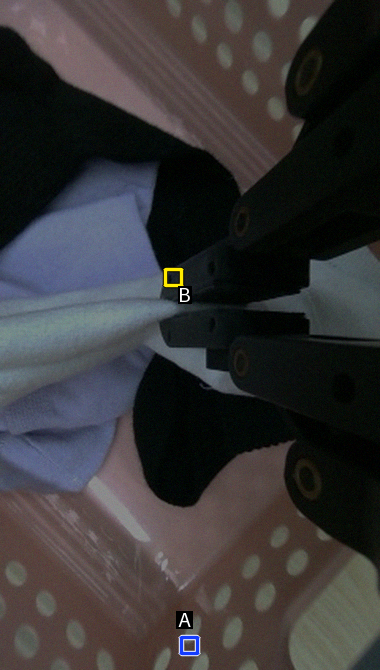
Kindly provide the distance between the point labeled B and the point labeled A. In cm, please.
12.7cm
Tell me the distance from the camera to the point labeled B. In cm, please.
10.5cm
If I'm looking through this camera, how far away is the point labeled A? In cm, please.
11.8cm
